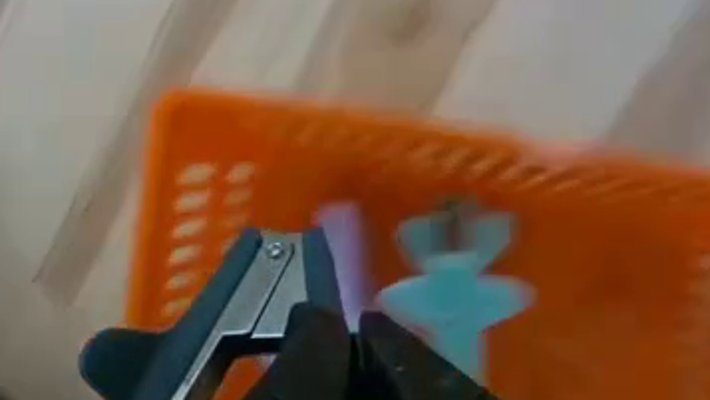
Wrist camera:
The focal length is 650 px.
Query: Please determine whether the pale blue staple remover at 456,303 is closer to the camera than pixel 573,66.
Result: yes
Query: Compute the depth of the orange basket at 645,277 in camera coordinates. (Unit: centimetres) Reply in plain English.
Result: Approximately 23.2 centimetres.
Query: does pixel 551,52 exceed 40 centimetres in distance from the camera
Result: no
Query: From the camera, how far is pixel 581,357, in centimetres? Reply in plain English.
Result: 23.4 centimetres or so.
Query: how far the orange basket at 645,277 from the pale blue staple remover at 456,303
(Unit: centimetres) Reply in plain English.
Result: Around 7.9 centimetres.
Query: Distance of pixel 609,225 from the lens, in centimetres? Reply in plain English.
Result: It's 22.9 centimetres away.
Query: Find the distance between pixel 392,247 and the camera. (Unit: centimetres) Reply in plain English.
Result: 22.8 centimetres, roughly.
